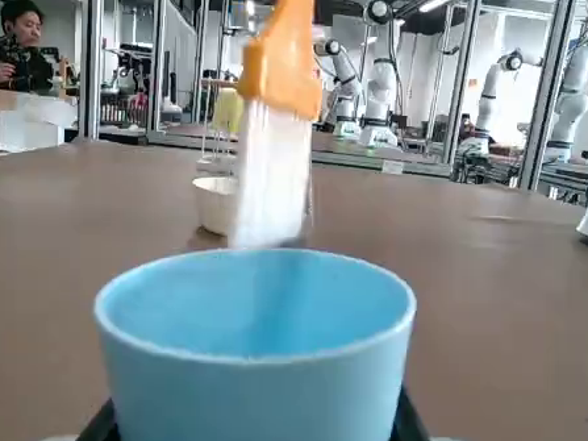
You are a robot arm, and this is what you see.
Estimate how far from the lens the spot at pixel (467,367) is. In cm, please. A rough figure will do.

29 centimeters

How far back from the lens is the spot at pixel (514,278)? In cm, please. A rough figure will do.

49 centimeters

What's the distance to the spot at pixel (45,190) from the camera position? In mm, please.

639 millimeters

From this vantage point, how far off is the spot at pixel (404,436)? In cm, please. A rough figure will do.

11 centimeters

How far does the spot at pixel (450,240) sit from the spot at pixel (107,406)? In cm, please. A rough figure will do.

55 centimeters

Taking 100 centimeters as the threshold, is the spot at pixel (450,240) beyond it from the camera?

no

